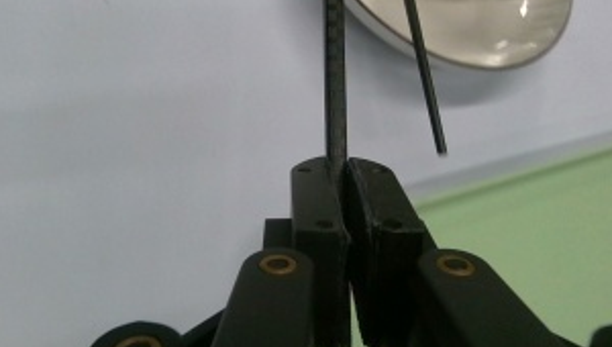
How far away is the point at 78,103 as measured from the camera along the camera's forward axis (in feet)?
0.614

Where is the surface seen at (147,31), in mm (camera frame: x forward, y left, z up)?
(208, 74, 66)

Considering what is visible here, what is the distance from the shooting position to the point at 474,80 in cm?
27.1

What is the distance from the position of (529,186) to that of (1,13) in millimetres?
278

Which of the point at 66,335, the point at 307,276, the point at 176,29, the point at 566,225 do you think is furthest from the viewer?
the point at 566,225

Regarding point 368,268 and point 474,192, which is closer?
point 368,268

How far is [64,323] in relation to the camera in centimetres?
16.1

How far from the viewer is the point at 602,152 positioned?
27.5 centimetres

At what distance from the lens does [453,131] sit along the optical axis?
254mm

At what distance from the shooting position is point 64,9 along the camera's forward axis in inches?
7.77

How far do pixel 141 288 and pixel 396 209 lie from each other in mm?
129

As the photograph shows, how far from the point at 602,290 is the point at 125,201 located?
26.2cm

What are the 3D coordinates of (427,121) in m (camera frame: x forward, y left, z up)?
(0.250, -0.067, 0.029)

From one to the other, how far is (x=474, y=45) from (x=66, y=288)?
24.6 cm

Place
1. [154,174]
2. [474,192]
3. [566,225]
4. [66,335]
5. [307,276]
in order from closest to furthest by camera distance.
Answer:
[307,276]
[66,335]
[154,174]
[474,192]
[566,225]

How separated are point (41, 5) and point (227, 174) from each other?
111 mm

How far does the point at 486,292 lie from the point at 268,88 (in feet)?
0.564

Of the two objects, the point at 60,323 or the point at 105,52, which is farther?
the point at 105,52

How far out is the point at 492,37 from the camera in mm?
269

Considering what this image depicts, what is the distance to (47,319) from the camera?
0.160 metres

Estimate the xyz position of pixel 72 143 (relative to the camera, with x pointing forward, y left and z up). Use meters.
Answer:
(0.181, 0.097, 0.012)

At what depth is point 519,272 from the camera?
23.7cm
